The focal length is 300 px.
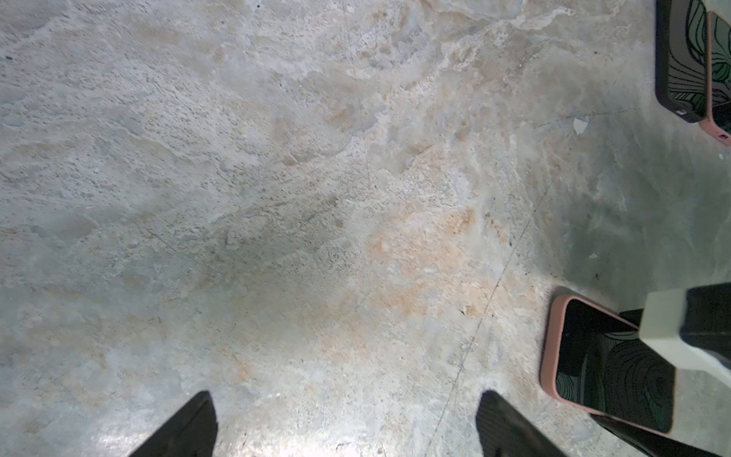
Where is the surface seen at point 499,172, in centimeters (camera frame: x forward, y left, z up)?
(24.3, -10.4, 4.1)

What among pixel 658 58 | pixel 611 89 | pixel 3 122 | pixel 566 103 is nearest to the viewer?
pixel 3 122

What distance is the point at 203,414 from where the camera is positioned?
3.22 inches

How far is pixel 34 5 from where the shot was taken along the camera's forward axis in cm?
13.6

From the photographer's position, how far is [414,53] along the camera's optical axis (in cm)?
22.6

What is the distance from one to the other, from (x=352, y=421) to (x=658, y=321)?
17.5 cm

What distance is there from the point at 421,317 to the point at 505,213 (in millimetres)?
106

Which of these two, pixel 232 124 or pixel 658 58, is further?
pixel 658 58

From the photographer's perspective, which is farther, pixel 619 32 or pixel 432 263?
pixel 619 32

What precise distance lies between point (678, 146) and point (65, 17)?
1.762 feet

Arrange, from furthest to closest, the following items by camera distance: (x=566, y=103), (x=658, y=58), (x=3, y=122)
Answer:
(x=658, y=58), (x=566, y=103), (x=3, y=122)

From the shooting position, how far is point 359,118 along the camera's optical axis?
0.200 m

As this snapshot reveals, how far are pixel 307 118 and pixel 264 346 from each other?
0.128 m

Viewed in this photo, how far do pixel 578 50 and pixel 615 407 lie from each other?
0.982ft

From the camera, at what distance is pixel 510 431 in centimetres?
7.7

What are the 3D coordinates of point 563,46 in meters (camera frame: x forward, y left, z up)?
(0.298, -0.185, 0.159)

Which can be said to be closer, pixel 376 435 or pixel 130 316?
pixel 130 316

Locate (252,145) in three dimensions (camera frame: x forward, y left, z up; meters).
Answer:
(0.169, 0.067, 0.045)

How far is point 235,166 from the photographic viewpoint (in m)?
0.164

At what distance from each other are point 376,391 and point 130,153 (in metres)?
0.184

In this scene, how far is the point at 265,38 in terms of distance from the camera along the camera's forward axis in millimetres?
181

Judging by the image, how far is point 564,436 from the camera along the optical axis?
9.29 inches

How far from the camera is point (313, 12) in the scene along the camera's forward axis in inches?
7.74
